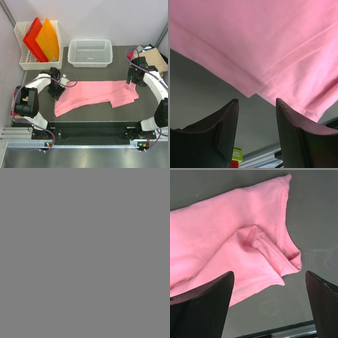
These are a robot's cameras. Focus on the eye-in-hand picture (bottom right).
**Question:** Tool tip moves 110 mm along its heading. Still short of the short sleeve near [266, 254] afterwards?
**Answer:** No.

